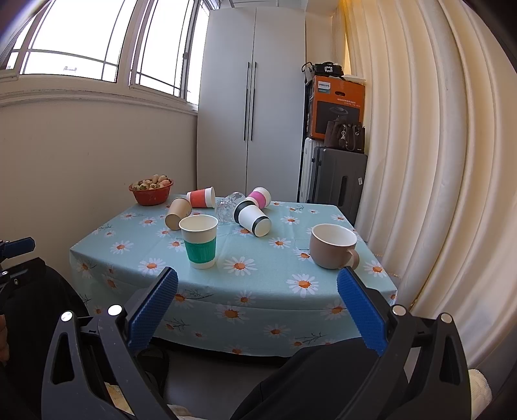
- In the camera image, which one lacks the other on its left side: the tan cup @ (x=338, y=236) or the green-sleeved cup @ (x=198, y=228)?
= the green-sleeved cup
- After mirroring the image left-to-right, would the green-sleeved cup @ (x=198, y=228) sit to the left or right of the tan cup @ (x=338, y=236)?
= right
